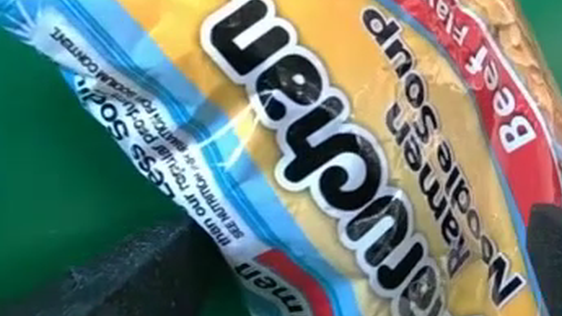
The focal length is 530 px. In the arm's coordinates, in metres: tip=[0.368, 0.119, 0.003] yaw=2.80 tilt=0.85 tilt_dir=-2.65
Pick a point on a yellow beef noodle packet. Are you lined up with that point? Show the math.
Yellow beef noodle packet: at (336, 145)
Spot straight below the gripper: (372, 225)
Gap right in the image ~ -0.024 m
Gap up in the image ~ 0.011 m
Image right, in the arm's axes = (cos(yaw), sin(yaw)) = (cos(2.80), sin(2.80)) = (-0.942, 0.335)
Image up, in the arm's axes = (-sin(yaw), cos(yaw)) = (-0.335, -0.942)
Move = gap right * image right + gap up * image up = -0.024 * (-0.942, 0.335) + 0.011 * (-0.335, -0.942) = (0.019, -0.018) m
New position = tip + move = (0.368, 0.119) + (0.019, -0.018) = (0.387, 0.101) m
Distance to move = sqrt(0.019**2 + (-0.018)**2) = 0.026 m
Lined up (within 0.02 m)? 0.026 >= 0.02, so no
